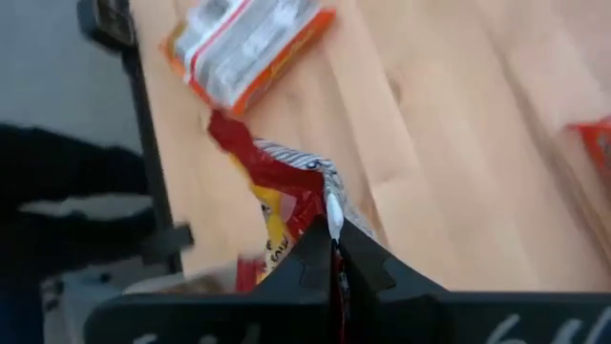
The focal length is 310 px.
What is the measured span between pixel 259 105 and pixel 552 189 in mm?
255

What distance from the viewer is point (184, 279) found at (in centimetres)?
29.4

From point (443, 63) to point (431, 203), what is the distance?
0.397 ft

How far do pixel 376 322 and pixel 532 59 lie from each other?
28.1 centimetres

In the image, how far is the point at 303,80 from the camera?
11.68 inches

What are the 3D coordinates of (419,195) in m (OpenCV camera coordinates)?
(0.096, 0.017, 0.253)

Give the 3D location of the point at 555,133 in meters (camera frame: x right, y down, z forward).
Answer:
(0.194, -0.032, 0.234)

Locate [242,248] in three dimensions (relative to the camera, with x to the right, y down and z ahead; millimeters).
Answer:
(-56, 68, 285)

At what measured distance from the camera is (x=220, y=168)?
305 mm

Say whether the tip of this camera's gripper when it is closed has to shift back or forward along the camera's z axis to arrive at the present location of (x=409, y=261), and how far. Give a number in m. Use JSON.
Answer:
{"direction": "forward", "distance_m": 0.138}

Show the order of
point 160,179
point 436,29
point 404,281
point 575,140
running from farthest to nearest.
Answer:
point 160,179
point 436,29
point 575,140
point 404,281

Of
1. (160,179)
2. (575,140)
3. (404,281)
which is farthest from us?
(160,179)

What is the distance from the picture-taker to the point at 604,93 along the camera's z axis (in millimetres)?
230

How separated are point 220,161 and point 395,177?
167 mm

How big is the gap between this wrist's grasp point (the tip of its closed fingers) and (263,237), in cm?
18.2

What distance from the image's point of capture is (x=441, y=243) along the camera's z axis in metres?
0.243

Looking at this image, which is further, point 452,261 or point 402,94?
point 402,94

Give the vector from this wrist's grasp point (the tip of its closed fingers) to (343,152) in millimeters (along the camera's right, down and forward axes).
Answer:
(26, -38, 166)

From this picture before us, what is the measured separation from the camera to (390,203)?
0.258 metres

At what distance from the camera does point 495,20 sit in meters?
0.260

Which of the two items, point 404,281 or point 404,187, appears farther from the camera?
point 404,187

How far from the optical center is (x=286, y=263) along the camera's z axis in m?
0.069

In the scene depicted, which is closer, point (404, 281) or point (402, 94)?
point (404, 281)

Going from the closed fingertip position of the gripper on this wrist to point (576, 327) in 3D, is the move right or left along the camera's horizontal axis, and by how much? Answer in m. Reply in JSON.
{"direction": "right", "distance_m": 0.021}

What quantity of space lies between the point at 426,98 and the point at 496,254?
135mm

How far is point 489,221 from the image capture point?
23.7 cm

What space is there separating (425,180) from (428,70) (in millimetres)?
96
